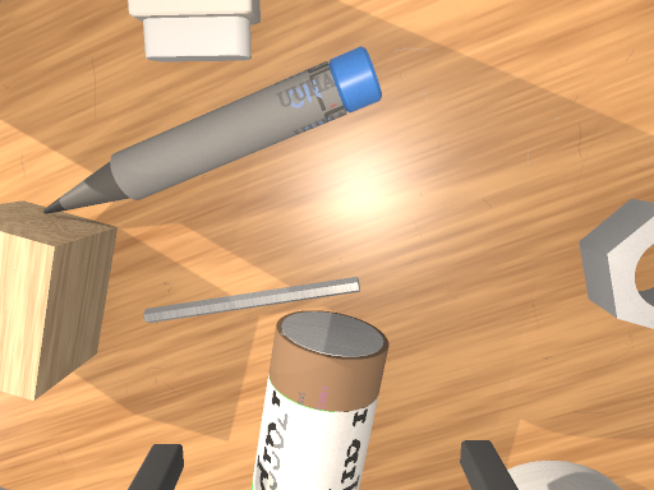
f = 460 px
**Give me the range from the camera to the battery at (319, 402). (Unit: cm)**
12.0 centimetres.

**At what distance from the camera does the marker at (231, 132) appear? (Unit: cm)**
12.5 centimetres.

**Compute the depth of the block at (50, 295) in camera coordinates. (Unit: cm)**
12.4 centimetres.

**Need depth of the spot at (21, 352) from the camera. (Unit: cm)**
12.7 centimetres.

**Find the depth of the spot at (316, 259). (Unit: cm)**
14.6 centimetres.

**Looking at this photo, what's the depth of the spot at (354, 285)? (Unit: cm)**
14.2 centimetres.

